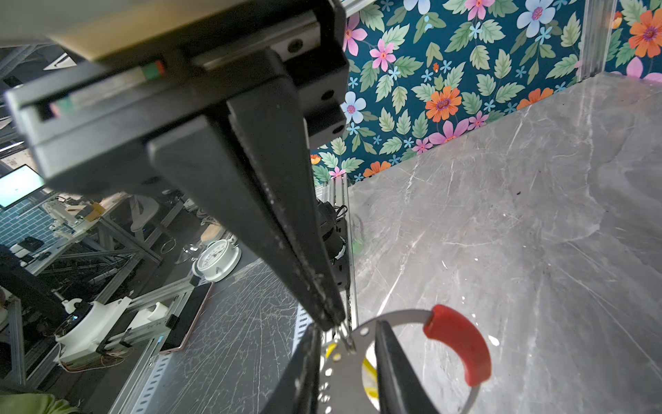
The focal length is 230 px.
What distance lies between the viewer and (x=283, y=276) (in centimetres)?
7.6

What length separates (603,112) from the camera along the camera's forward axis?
19.52 inches

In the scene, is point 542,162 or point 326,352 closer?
point 326,352

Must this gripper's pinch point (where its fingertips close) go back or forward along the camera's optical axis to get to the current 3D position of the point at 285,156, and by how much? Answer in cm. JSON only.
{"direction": "back", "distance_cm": 2.4}

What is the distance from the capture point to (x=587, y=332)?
0.900 feet

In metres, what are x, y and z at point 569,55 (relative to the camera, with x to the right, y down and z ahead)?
(0.604, -0.367, 0.630)

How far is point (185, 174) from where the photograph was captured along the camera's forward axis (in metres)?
0.06

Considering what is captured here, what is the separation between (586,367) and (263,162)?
0.39 m

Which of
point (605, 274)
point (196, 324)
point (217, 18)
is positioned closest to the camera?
point (217, 18)

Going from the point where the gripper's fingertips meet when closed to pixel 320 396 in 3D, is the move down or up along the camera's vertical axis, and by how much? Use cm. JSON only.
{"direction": "down", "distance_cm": 2.2}

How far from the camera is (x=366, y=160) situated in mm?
785

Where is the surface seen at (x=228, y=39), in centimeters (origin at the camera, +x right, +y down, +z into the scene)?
(-3.5, -4.4, 6.9)

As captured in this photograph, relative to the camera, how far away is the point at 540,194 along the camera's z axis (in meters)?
0.43

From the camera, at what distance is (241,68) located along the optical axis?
0.07m

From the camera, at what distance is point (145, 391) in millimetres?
497

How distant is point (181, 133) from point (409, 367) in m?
0.09

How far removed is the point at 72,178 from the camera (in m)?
0.06

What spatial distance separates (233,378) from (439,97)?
31.54 inches

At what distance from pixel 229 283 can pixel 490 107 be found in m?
0.89

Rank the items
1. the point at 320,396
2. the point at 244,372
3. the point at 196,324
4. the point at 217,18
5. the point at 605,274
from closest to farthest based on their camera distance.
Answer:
the point at 217,18 → the point at 320,396 → the point at 605,274 → the point at 244,372 → the point at 196,324

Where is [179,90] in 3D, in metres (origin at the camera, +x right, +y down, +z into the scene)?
(-0.046, -0.028, 0.064)

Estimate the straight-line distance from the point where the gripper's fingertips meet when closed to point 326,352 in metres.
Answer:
0.03

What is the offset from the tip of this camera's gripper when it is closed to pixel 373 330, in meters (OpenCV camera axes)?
(0.012, 0.000, 0.001)

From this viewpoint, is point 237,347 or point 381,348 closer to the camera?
point 381,348

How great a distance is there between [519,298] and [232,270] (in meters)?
0.67

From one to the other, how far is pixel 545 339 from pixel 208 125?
0.40m

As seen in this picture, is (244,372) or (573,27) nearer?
(244,372)
